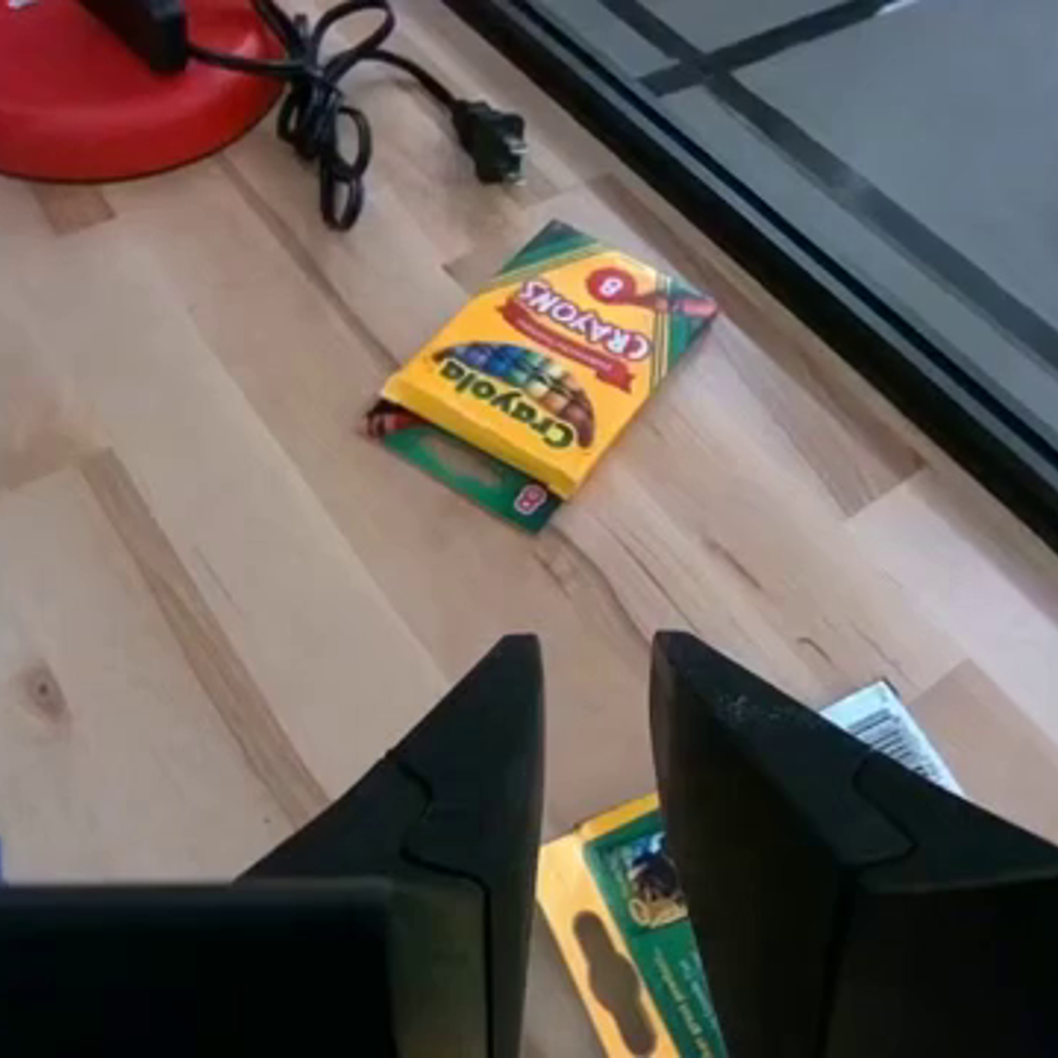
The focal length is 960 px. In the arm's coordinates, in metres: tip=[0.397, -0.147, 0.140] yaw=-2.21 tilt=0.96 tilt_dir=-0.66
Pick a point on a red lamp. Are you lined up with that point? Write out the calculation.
Red lamp: pixel (60, 74)
Spot straight below the gripper: (549, 933)
Offset right in the picture ≈ -0.181 m
Offset up in the picture ≈ 0.295 m
Picture right, in the arm's axes = (cos(yaw), sin(yaw)) = (cos(-2.21), sin(-2.21)) = (-0.597, -0.803)
Picture up, in the arm's axes = (-sin(yaw), cos(yaw)) = (0.803, -0.597)
Move = offset right * picture right + offset up * picture up = -0.181 * (-0.597, -0.803) + 0.295 * (0.803, -0.597) = (0.345, -0.031) m
New position = tip + move = (0.397, -0.147) + (0.345, -0.031) = (0.742, -0.178) m
Distance to move = sqrt(0.345^2 + (-0.031)^2) = 0.346 m
Lined up (within 0.02 m)? 0.346 >= 0.02, so no
